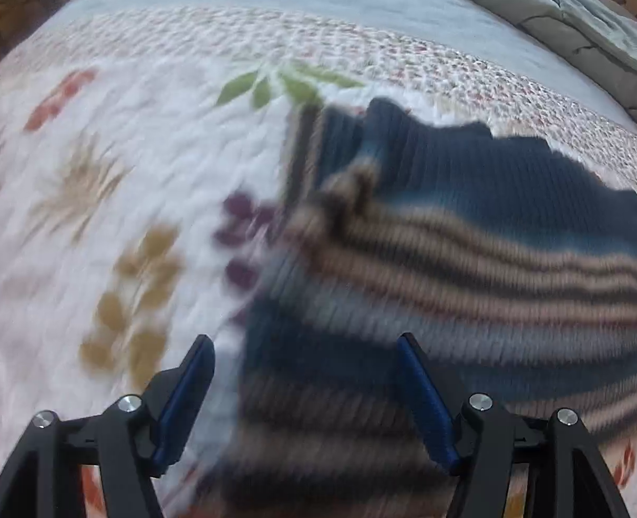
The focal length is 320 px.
[request] How far away does the point at x=232, y=292 sit from the point where this was shot? Roughly is fine. Tell me briefly.
[reply] That's 16 centimeters.
[request] ok so the point at x=435, y=310 and the point at x=63, y=164, which one is further away from the camera in this shot
Tell me briefly.
[reply] The point at x=63, y=164 is the more distant one.
[request] Need depth of the point at x=91, y=214 from the camera. Roughly is fine. Tell me briefly.
[reply] Somewhere near 17 centimeters.
[request] From where this photo was taken, how far away is the point at x=330, y=324? Roughly is fine. Tell me briefly.
[reply] Approximately 13 centimeters.
[request] What's the length of the vector from the point at x=330, y=324 to the point at x=63, y=164? Roughly is fine. Tell me briefly.
[reply] Straight line: 22 centimeters.
